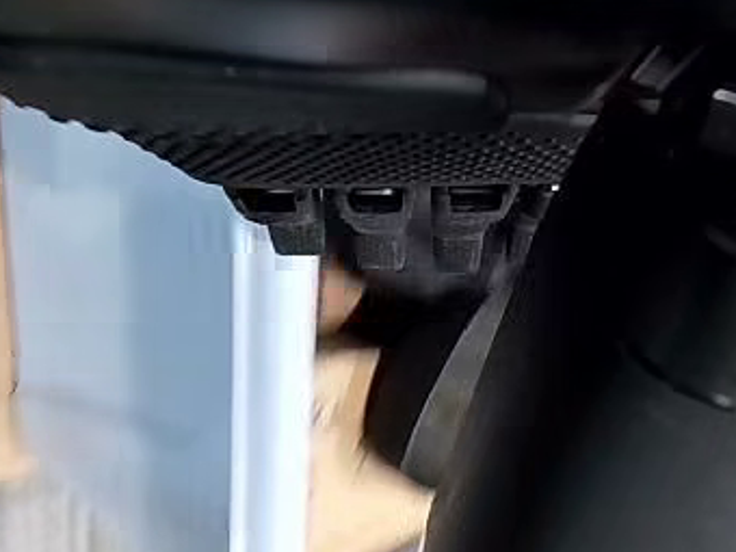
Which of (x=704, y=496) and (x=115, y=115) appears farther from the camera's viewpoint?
(x=115, y=115)

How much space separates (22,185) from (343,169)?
1.392ft

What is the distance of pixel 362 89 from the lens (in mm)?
68

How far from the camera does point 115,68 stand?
2.66 inches

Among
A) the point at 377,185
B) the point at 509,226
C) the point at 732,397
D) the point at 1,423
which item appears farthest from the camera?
the point at 1,423

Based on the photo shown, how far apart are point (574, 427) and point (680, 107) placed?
0.105 feet

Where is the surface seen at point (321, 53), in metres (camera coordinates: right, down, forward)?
(-0.004, -0.020, 0.063)

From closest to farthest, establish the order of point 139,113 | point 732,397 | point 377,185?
1. point 732,397
2. point 139,113
3. point 377,185

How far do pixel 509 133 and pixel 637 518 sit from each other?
4.9 centimetres

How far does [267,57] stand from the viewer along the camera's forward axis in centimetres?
6.4

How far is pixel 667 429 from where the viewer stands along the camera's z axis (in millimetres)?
57

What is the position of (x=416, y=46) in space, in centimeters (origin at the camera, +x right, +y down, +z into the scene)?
(0.5, -2.1, 6.1)

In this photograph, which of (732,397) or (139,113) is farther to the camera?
(139,113)

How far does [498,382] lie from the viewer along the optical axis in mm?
73

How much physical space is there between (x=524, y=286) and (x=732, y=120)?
2.6 cm

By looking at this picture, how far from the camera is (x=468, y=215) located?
0.149m

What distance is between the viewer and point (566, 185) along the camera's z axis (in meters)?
0.069

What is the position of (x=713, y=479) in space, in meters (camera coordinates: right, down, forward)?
(0.032, 0.019, 0.057)

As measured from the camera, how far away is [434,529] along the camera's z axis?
8.3 centimetres

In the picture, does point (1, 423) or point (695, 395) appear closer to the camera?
point (695, 395)

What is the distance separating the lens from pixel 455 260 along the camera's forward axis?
0.177 m

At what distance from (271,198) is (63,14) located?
9.0 centimetres

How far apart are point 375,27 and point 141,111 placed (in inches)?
1.24
